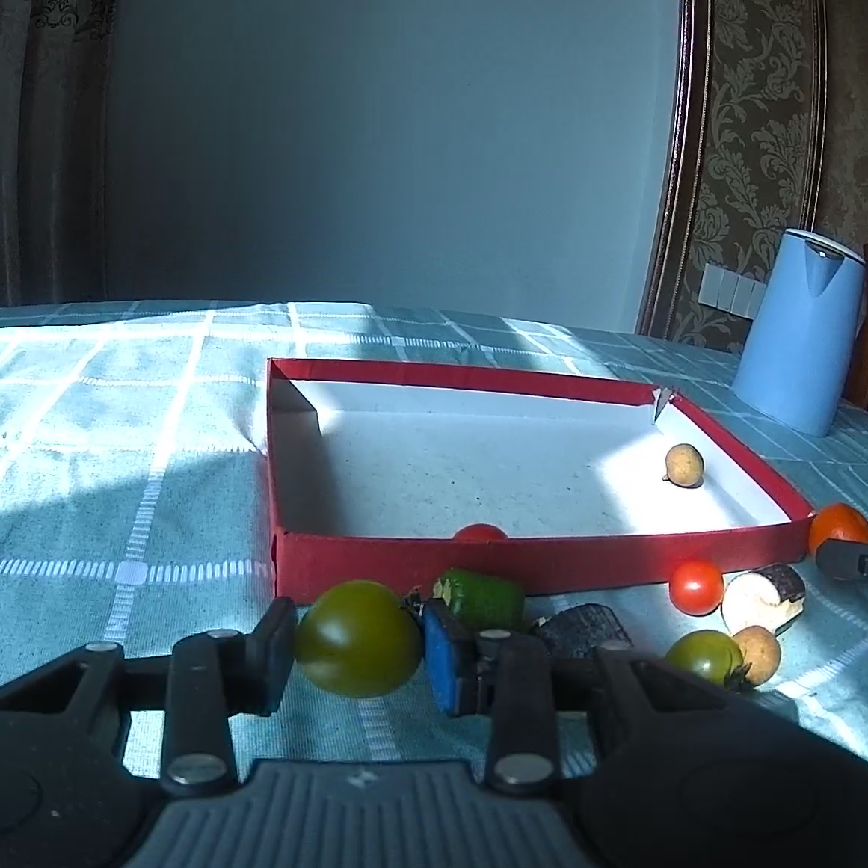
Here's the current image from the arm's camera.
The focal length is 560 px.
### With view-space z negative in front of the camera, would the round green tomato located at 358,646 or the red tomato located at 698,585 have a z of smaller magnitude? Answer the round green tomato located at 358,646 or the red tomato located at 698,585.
the round green tomato

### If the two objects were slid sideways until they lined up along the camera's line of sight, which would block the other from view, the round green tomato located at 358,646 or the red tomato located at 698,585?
the round green tomato

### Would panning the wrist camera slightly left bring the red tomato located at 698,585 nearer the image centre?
no

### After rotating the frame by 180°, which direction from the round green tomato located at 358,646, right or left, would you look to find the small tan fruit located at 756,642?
left

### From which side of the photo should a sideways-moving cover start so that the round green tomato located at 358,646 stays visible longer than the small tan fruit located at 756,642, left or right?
right

